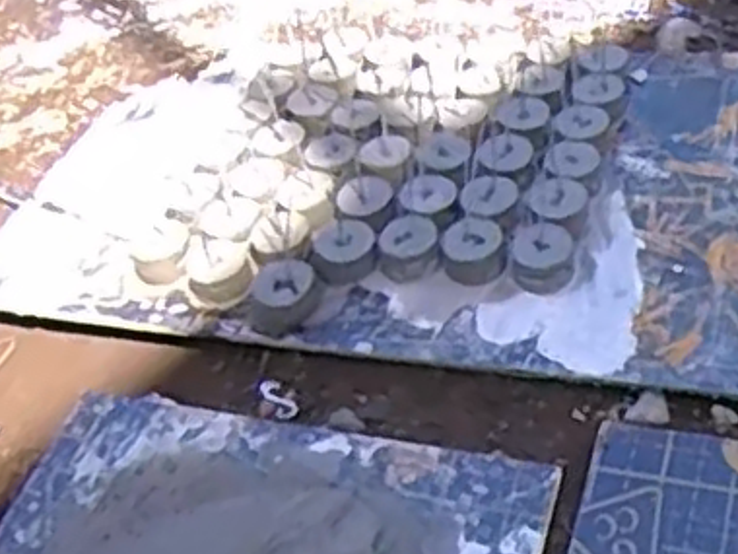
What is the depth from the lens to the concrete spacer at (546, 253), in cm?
97.3
